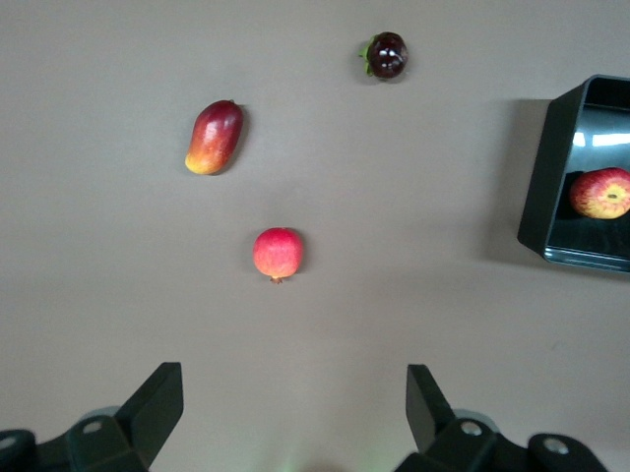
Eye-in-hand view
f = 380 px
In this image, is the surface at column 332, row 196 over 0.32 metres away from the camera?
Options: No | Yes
Yes
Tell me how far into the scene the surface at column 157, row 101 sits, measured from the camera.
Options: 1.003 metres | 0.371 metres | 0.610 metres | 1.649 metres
0.610 metres
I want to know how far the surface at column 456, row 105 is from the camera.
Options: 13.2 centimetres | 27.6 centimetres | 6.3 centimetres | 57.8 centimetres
57.8 centimetres
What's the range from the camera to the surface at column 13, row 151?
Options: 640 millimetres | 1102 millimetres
640 millimetres
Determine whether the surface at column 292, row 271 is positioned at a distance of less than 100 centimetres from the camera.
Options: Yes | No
Yes
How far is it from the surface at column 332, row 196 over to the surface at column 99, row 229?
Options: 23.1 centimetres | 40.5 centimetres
40.5 centimetres
